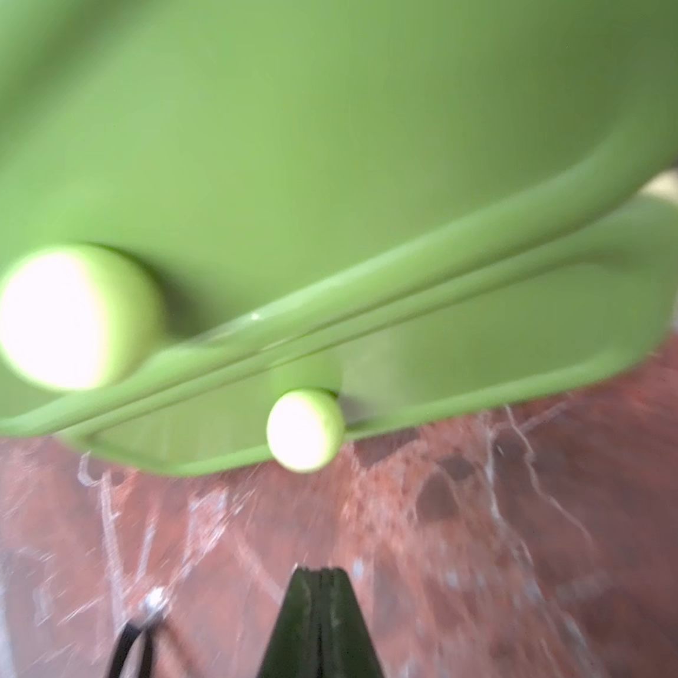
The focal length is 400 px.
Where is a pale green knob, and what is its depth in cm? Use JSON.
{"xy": [304, 421], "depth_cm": 11.7}
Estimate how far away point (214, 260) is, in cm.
6.9
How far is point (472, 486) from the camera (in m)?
0.13
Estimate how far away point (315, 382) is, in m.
0.12
